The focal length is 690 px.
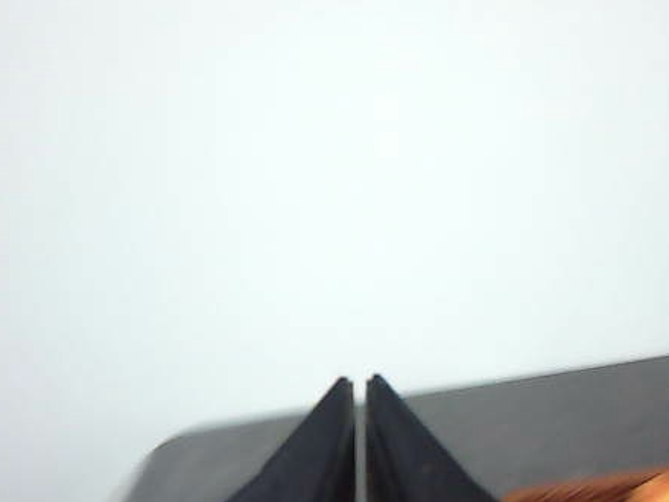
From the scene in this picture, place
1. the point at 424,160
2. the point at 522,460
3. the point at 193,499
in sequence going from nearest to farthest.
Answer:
the point at 522,460, the point at 193,499, the point at 424,160

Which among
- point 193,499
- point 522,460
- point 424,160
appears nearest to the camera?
point 522,460

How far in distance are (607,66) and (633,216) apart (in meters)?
0.169

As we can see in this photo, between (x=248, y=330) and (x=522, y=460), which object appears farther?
(x=248, y=330)

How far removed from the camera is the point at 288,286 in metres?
0.777

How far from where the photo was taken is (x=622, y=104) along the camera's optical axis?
0.733 meters

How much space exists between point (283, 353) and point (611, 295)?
382 mm

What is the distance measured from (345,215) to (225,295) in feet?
0.533

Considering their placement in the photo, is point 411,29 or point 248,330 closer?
point 411,29

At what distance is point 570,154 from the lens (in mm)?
745

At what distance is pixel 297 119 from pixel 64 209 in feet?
0.886

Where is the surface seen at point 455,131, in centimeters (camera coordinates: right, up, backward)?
(13.1, 13.0, -74.0)

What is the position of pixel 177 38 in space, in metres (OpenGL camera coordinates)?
(-0.165, 0.223, -0.728)

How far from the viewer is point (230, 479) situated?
71.9cm

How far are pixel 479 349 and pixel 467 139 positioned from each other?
0.243 meters

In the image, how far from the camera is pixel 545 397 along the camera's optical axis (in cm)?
75.0

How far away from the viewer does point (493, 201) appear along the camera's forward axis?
0.756 meters

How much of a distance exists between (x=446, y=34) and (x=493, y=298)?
29.8 centimetres

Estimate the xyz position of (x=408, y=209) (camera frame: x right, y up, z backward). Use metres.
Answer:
(0.082, 0.046, -0.758)

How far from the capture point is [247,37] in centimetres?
72.6

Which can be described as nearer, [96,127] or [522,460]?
[522,460]

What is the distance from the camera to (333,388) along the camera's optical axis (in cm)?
11.7

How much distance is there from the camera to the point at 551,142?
0.742 meters
